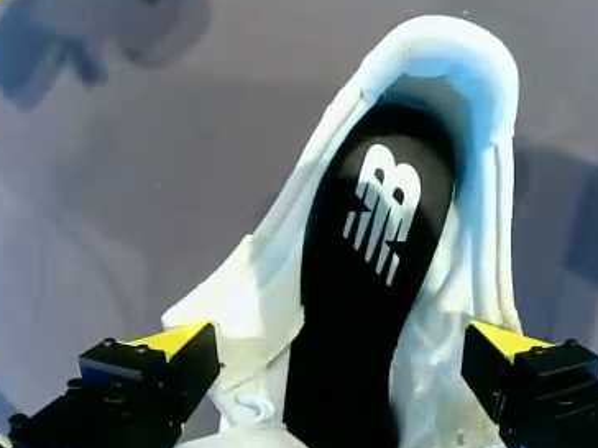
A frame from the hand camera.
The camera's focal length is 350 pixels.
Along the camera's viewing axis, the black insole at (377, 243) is 15 cm out.
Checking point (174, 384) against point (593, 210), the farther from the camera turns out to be point (593, 210).
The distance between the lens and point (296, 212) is 12 cm.
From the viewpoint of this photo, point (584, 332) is 18 cm away.
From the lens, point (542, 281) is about 18 cm away.
